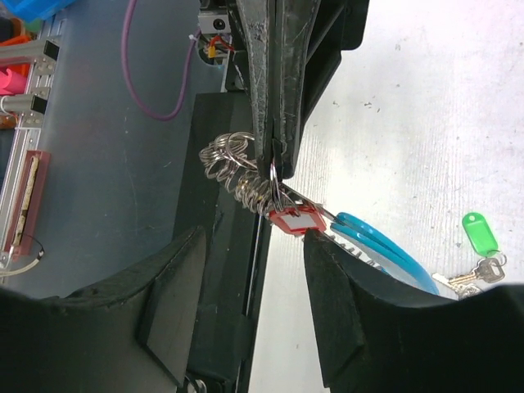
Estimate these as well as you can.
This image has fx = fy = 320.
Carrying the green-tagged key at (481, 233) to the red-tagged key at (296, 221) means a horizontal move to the left in the frame.
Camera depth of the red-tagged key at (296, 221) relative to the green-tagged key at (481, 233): closer.
